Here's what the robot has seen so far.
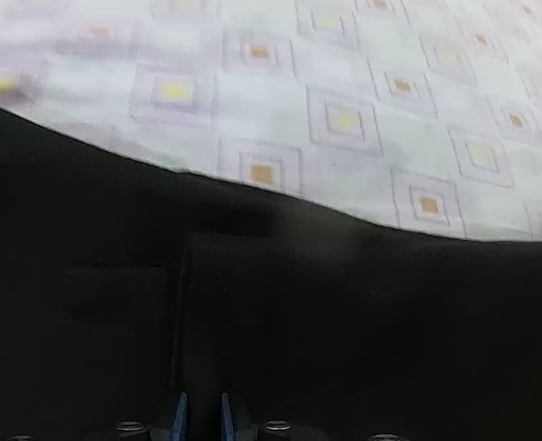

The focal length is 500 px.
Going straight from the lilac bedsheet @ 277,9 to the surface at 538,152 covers 19.6 centimetres.
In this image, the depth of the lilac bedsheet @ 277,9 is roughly 29.8 centimetres.
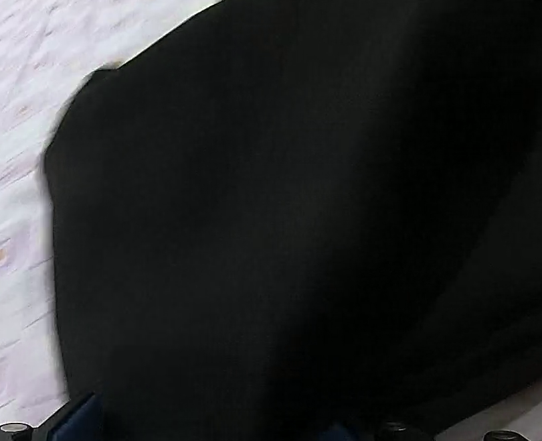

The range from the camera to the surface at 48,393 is 15.6 centimetres.
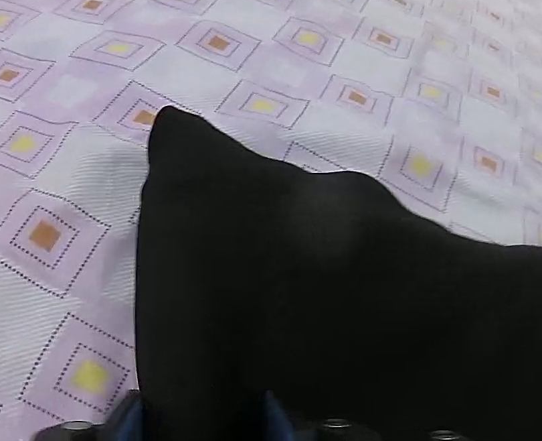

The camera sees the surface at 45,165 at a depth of 19.5 centimetres.
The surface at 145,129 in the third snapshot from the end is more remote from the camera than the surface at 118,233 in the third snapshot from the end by 6.2 centimetres.
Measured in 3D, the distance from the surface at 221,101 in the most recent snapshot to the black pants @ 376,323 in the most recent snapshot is 13.7 centimetres.
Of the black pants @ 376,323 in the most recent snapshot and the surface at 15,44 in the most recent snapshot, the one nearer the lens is the black pants @ 376,323 in the most recent snapshot.
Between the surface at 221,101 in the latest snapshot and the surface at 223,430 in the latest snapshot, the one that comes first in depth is the surface at 223,430 in the latest snapshot.
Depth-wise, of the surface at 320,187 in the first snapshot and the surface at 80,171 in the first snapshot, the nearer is the surface at 80,171 in the first snapshot.
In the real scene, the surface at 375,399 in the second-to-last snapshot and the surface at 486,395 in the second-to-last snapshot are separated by 3.2 centimetres, point to point.
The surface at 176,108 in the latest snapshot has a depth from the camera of 21.4 centimetres.
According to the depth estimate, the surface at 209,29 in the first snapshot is 27.4 centimetres from the camera.
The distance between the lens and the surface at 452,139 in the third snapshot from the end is 28.3 centimetres.
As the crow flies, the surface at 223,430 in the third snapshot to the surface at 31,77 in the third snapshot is 19.8 centimetres.
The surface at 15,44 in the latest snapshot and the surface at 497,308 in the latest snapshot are 26.9 centimetres apart.
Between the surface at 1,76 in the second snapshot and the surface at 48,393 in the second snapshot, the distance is 35.3 centimetres.
